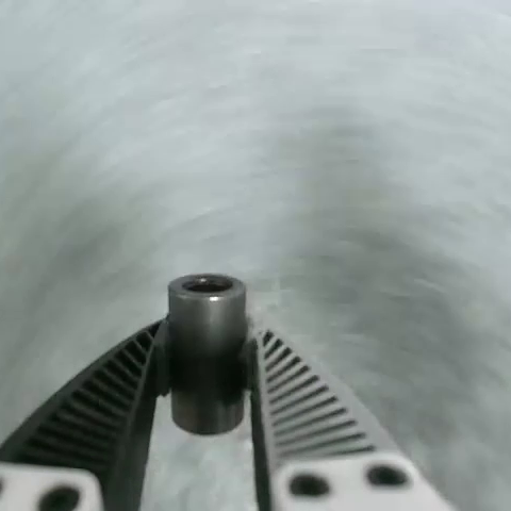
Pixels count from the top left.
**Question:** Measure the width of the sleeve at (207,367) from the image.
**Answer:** About 2.1cm, judging by the image.

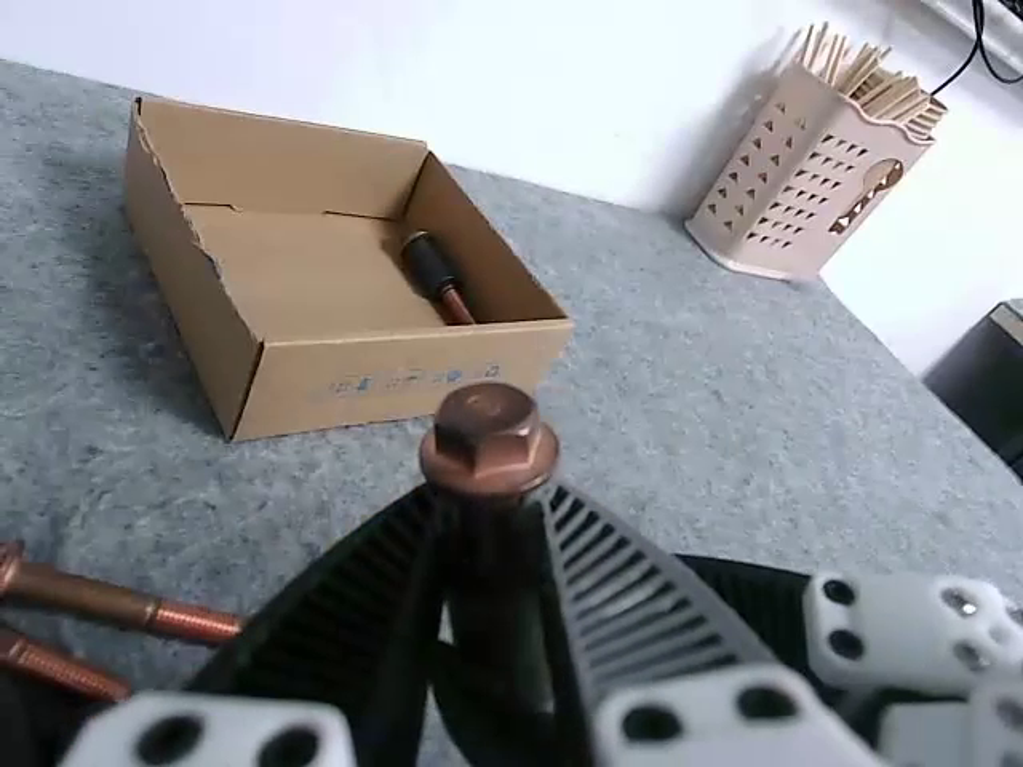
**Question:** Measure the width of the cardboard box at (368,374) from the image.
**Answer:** About 16.2cm, judging by the image.

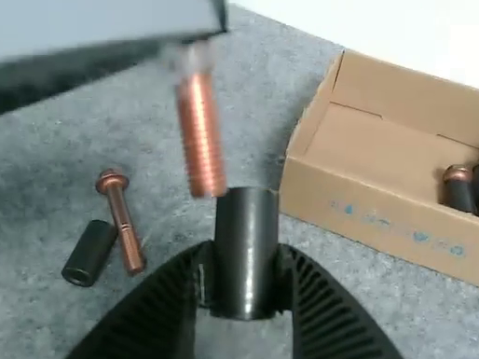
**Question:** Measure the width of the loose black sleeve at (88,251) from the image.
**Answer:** About 1.8cm, judging by the image.

